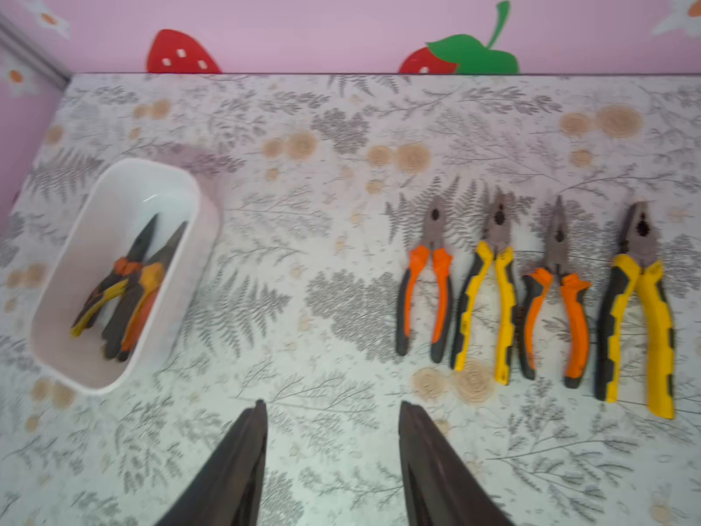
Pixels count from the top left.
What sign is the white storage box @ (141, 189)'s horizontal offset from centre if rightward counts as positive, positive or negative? Negative.
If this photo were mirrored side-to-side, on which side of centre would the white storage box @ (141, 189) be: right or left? Right.
